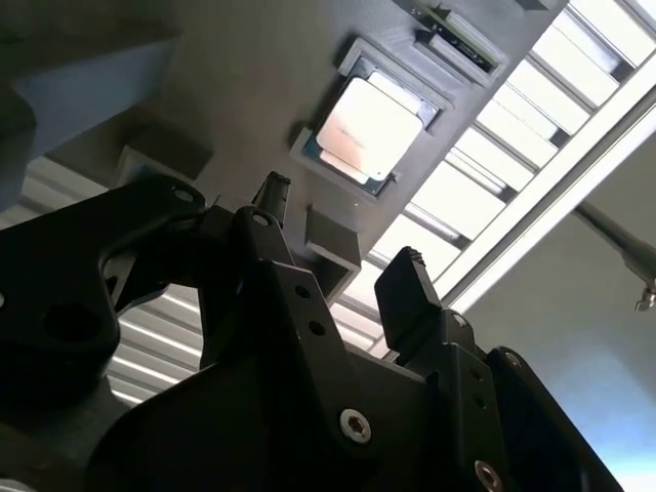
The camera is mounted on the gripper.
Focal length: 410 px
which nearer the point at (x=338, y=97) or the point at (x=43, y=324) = the point at (x=43, y=324)
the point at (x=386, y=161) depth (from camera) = 206 mm
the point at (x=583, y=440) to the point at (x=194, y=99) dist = 204 mm
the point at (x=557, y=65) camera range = 203 mm
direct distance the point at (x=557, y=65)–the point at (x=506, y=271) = 126 mm
